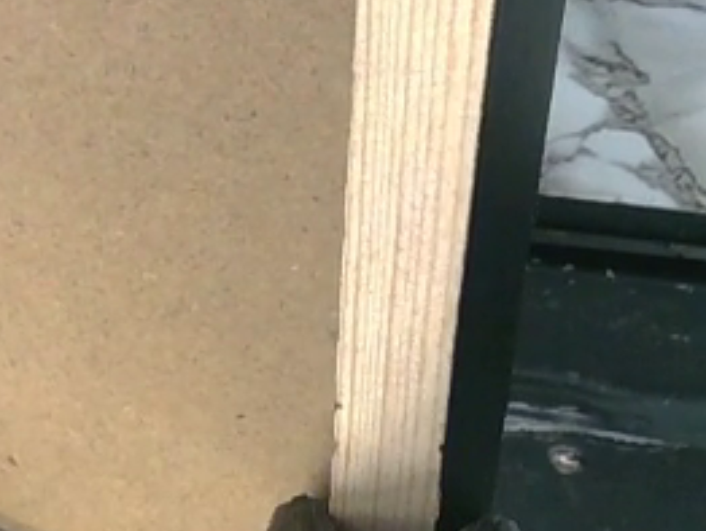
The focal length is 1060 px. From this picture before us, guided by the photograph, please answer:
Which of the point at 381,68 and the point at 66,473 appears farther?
the point at 66,473

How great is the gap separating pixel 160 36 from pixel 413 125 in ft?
0.124

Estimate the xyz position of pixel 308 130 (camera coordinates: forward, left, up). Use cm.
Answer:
(12.1, 0.5, 1.5)

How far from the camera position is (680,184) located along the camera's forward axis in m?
0.267

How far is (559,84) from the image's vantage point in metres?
0.263

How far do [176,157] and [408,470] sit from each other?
4.7 cm

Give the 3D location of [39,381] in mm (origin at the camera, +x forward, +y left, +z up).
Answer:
(164, 47, -18)

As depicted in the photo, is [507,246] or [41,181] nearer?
[507,246]

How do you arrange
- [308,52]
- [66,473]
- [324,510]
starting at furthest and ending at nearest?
[66,473], [324,510], [308,52]

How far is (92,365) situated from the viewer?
0.510 ft

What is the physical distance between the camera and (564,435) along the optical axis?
0.335m

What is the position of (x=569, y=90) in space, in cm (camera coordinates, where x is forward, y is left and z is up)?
(26.3, -5.4, 4.3)

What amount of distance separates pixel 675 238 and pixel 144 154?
182 millimetres

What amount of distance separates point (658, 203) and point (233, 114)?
6.84 inches

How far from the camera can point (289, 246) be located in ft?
0.424

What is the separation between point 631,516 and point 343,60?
272mm

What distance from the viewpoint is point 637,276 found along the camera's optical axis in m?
0.292

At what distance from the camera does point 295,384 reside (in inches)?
5.39

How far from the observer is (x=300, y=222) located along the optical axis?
0.127 m

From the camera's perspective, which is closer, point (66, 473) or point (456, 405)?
point (456, 405)

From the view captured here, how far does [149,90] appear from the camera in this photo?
0.130m

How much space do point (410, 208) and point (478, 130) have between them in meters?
0.012

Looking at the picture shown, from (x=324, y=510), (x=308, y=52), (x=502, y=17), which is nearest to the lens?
(x=502, y=17)
